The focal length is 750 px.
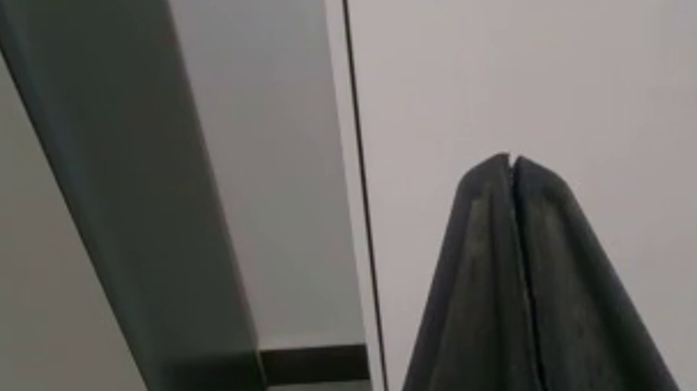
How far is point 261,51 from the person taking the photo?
69.3cm

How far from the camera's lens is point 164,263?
630 mm

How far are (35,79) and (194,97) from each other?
0.28 m

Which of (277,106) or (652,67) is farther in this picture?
(277,106)

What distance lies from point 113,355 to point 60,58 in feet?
0.75

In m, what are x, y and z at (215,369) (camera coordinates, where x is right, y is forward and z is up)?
(-0.126, 0.748, -0.169)

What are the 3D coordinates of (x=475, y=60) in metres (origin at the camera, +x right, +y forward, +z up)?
(0.069, 0.401, 0.072)

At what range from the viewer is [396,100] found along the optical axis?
1.367 feet

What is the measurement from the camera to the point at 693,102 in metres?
0.41

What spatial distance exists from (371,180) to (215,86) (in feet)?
1.02

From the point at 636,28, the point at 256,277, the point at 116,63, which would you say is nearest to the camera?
the point at 636,28

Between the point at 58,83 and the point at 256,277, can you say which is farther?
the point at 256,277

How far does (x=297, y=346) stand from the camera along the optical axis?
3.081ft

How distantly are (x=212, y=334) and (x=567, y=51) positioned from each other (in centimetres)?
47.8

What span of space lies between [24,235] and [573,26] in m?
0.37

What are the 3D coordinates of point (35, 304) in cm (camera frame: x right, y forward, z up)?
(-21.3, 55.0, -7.6)

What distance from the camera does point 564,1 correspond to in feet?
1.24

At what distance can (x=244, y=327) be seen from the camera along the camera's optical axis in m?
0.88

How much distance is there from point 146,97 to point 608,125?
35.9 cm

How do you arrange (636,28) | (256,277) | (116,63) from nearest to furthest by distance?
(636,28) < (116,63) < (256,277)

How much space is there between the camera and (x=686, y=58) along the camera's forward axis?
0.39 metres

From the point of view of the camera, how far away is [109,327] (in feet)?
1.85
